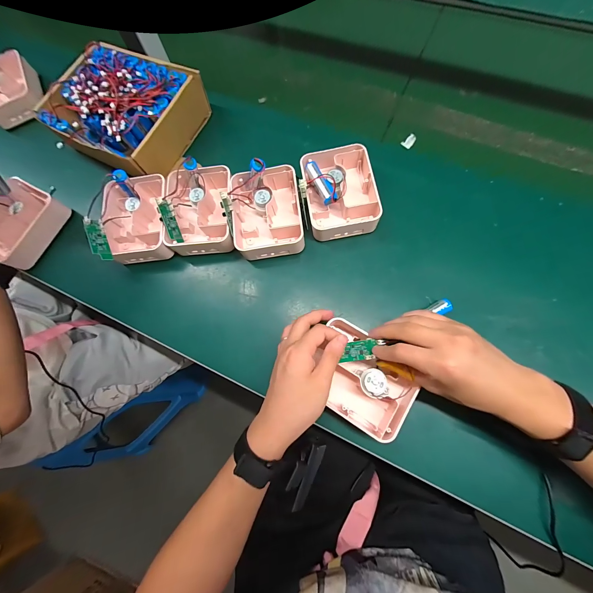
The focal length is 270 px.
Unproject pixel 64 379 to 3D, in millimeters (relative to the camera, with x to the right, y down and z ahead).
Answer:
(-451, 161, 520)

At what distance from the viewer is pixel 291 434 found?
0.882ft

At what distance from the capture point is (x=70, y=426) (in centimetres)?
52.4

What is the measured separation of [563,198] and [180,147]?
1.975 feet

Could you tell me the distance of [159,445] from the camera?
99.1cm

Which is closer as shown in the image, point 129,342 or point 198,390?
point 129,342

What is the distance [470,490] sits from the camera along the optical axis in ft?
1.052

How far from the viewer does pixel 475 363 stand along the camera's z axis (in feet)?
0.798

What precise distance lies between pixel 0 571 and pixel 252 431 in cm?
123.2

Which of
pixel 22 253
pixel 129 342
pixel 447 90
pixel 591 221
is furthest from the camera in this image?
pixel 129 342

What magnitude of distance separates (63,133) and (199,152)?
0.663 ft

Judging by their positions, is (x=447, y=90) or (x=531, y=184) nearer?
(x=531, y=184)

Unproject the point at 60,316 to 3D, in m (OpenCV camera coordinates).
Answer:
(-0.553, 0.047, 0.628)

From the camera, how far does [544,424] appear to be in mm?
242

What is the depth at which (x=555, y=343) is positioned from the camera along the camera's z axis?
1.131 ft

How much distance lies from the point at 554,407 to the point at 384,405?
160 millimetres

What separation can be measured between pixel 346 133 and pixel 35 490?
1257mm

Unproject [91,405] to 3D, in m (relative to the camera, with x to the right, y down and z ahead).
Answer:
(-0.415, 0.221, 0.542)

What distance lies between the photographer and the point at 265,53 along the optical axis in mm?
550

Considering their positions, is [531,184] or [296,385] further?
[531,184]

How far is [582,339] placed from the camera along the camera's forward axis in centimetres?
34.3

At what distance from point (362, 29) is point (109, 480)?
56.07 inches

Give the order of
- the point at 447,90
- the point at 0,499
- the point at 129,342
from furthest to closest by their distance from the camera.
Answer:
the point at 0,499 → the point at 129,342 → the point at 447,90
